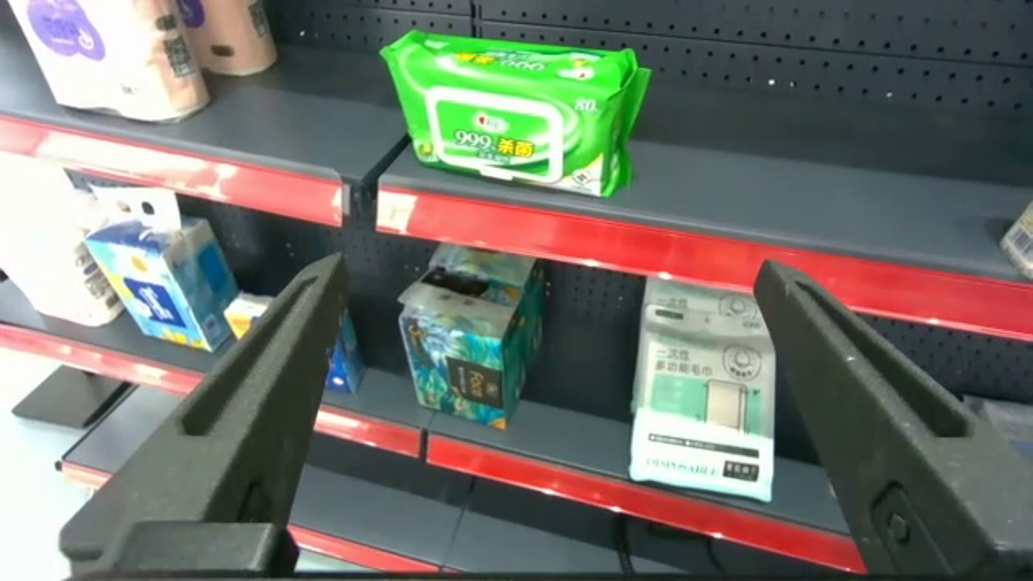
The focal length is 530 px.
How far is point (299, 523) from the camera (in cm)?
95.3
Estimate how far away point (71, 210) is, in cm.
72.6
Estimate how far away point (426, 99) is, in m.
0.411
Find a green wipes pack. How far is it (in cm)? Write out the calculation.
Location: (515, 118)
Edges: (401, 104), (634, 124)
Apparent size = sqrt((634 - 401)^2 + (124 - 104)^2) = 234 px
Physical size: about 18.6 cm
Distance from the camera = focal length * physical size / apparent size = 530 * 18.6 / 234 = 42.1 cm
